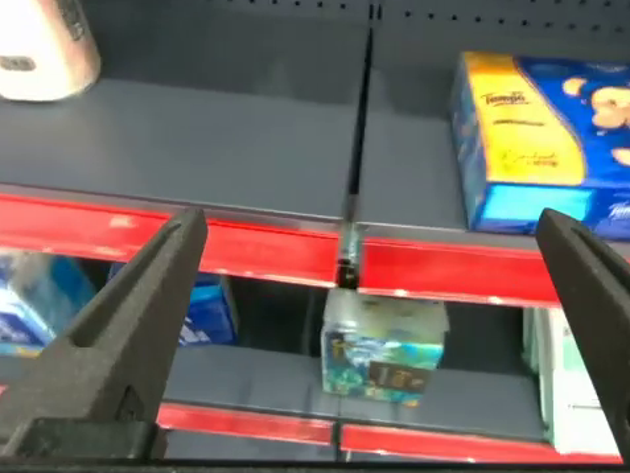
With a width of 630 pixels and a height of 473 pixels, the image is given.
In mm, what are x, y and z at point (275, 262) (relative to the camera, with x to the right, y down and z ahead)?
(-26, 17, 295)

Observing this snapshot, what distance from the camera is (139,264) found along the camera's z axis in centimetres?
10.1

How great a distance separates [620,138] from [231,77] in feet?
1.028

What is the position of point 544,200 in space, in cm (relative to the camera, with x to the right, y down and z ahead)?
(13.5, -2.1, 24.6)

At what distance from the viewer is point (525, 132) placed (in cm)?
26.1

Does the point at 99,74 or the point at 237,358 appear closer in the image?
the point at 99,74

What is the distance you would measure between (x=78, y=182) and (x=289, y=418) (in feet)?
1.451

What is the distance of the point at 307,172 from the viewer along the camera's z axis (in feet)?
1.050

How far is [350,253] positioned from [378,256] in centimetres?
1.9

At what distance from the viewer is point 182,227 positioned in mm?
117

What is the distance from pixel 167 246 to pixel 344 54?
37.2 cm

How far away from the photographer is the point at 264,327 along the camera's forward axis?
27.61 inches

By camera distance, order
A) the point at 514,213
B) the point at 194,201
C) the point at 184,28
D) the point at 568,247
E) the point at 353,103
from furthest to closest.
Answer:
the point at 184,28 > the point at 353,103 > the point at 194,201 > the point at 514,213 > the point at 568,247

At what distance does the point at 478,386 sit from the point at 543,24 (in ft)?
1.595

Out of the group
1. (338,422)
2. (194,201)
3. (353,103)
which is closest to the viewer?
(194,201)

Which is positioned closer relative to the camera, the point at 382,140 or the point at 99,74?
the point at 382,140

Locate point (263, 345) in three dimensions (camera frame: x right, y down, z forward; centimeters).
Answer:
(-7.8, 17.1, 68.3)

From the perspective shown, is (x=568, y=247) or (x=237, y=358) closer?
(x=568, y=247)

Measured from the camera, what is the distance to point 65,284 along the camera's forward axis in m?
0.613

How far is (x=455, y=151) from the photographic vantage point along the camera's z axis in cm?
33.4

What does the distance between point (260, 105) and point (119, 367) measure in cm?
32.5

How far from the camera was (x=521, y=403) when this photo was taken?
61.1 centimetres

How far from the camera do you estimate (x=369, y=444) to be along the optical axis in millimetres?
617
